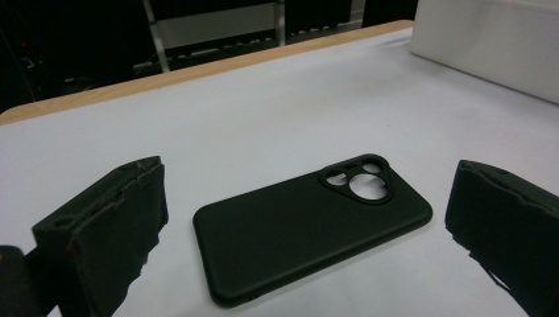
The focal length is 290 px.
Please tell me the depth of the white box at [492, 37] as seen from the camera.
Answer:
13.9 inches
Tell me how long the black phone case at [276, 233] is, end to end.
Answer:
6.3 inches
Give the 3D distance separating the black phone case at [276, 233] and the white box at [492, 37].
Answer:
14.6 inches
